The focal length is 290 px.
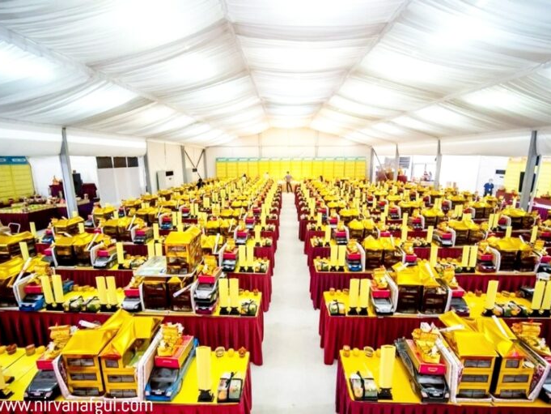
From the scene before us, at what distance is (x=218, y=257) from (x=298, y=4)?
4534mm

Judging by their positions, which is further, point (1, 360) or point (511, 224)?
point (511, 224)

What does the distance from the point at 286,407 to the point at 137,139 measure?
1543cm

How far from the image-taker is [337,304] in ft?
14.2

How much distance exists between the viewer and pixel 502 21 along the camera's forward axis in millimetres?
3893

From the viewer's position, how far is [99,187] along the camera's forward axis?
15856mm

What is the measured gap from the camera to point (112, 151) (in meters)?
13.0

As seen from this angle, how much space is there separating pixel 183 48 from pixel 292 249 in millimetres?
6601

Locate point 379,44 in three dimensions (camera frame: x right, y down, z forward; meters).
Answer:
(2.30, -3.55, 6.25)

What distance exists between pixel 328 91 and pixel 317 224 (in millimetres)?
6088

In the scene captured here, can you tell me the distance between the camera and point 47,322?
181 inches

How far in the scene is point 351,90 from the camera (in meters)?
10.7

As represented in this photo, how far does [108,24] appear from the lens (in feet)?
13.7

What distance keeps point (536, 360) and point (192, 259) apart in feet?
13.5

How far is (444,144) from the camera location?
15.3 m

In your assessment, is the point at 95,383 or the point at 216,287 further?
the point at 216,287

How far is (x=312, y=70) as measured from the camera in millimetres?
8554

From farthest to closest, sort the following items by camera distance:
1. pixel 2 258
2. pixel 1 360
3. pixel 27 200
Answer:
pixel 27 200, pixel 2 258, pixel 1 360

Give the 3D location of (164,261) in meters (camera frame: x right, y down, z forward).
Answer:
(-1.72, 0.85, 4.59)

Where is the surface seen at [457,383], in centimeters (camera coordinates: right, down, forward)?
(168, 162, 259)

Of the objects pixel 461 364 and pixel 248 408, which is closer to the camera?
pixel 461 364

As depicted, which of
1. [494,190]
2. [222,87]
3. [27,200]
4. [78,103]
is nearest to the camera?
[78,103]

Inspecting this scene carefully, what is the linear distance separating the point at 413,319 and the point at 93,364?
3869 millimetres
